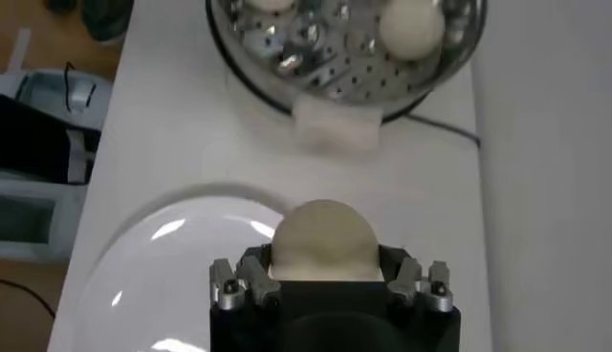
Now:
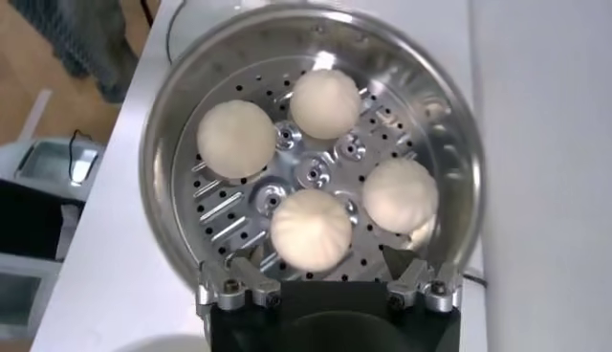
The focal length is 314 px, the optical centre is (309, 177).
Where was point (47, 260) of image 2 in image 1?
[60, 184]
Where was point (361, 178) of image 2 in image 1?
[376, 19]
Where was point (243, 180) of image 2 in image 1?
[274, 15]
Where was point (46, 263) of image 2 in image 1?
[59, 186]
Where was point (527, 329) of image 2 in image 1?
[514, 165]
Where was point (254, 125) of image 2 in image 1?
out of view
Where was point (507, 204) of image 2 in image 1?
[497, 71]
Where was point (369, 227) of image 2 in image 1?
[386, 57]
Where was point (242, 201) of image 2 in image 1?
[275, 32]
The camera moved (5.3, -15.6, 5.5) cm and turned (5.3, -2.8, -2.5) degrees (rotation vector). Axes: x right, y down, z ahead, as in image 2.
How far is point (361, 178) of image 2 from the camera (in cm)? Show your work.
Match in image 1: (376, 19)
Lens distortion: small
Corrected for the turn = (376, 19) rotated by (-5.3, 2.8, 2.5) degrees = (395, 56)
Disparity in y = 56 - 178 = -122 px
Pixels from centre = 56 - 177 = -121 px
Depth = (focal length · move down - pixels from centre · move ahead) / disparity = (314 · (-15.6) - (-121) · 5.5) / (-122) = (-4898.4 - (-665.5)) / (-122) = -4232.9 / (-122) = 34.7 cm
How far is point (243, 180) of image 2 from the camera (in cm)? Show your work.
Match in image 1: (274, 15)
Lens distortion: small
Corrected for the turn = (274, 15) rotated by (-5.3, 2.8, 2.5) degrees = (297, 50)
Disparity in y = 50 - 180 = -130 px
Pixels from centre = 50 - 177 = -127 px
Depth = (focal length · move down - pixels from centre · move ahead) / disparity = (314 · (-15.6) - (-127) · 5.5) / (-130) = (-4898.4 - (-698.5)) / (-130) = -4199.9 / (-130) = 32.3 cm
